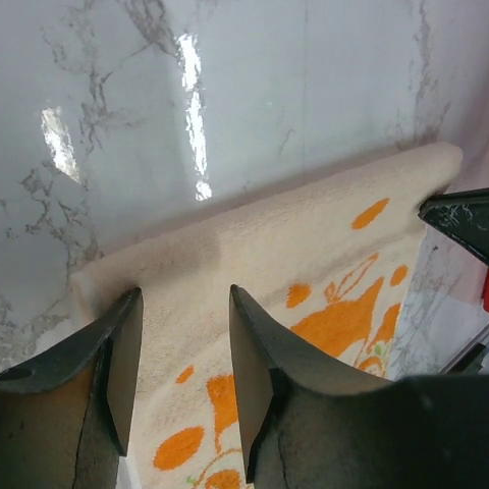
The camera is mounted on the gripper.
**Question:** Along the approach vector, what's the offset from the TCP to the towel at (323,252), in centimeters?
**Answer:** The towel at (323,252) is 5.4 cm ahead.

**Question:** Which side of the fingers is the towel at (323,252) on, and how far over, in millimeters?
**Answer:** About 75 mm right.

